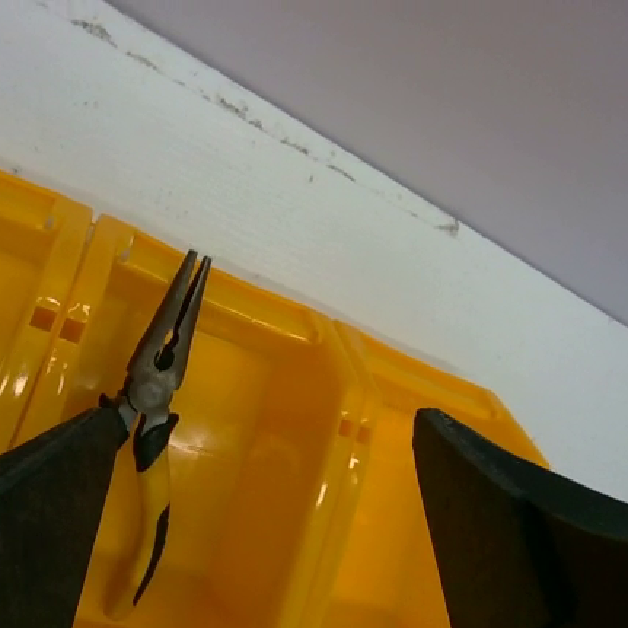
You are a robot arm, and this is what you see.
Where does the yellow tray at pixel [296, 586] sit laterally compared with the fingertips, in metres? It's 0.010 metres to the right.
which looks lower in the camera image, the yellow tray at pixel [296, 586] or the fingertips The yellow tray at pixel [296, 586] is lower in the camera image.
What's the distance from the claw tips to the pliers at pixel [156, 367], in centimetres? 9.3 centimetres from the fingertips.
